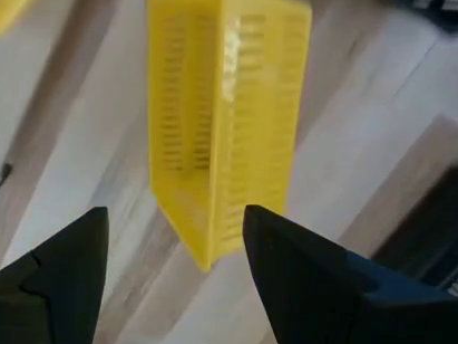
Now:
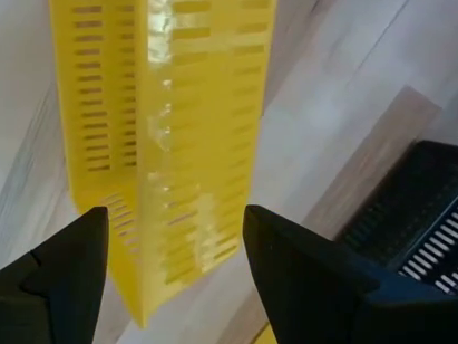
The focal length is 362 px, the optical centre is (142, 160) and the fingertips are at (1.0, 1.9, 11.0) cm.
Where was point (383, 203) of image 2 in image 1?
[423, 218]
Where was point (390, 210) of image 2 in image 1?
[430, 223]
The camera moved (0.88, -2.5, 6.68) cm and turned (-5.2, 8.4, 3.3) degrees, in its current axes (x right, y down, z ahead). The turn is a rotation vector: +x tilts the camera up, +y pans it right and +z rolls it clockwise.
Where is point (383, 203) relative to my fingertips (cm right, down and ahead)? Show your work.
Match in image 1: (423, 218)
Lens distortion: small
Without the rotation = (423, 218) rotated by (5.2, -8.4, -3.3) degrees = (346, 168)
Parallax in x = 346 - 383 = -37 px
Pixels from centre = 346 - 142 = 204 px
Depth = (focal length * move right - pixels from centre * move ahead) / parallax = (362 * 0.88 - 204 * 6.68) / (-37) = (318.56 - 1362.72) / (-37) = -1044.16 / (-37) = 28.2 cm
Right of the camera ≈ 19.1 cm
Down from the camera ≈ 3.4 cm
Offset = (right, down, depth) - fingertips = (19.1, 3.4, 28.2) - (1.0, 1.9, 11.0) = (18.1, 1.5, 17.2) cm
If I closed now, would that point be between the fingertips? no
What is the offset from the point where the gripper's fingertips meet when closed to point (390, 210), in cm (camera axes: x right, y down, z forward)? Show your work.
Match in image 1: (430, 223)
Lens distortion: small
Without the rotation = (430, 223) rotated by (5.2, -8.4, -3.3) degrees = (352, 172)
Parallax in x = 352 - 390 = -38 px
Pixels from centre = 352 - 142 = 210 px
Depth = (focal length * move right - pixels from centre * move ahead) / parallax = (362 * 0.88 - 210 * 6.68) / (-38) = (318.56 - 1402.8) / (-38) = -1084.24 / (-38) = 28.5 cm
Right of the camera ≈ 19.8 cm
Down from the camera ≈ 4.0 cm
Offset = (right, down, depth) - fingertips = (19.8, 4.0, 28.5) - (1.0, 1.9, 11.0) = (18.8, 2.1, 17.5) cm
If I closed now, would that point be between the fingertips? no
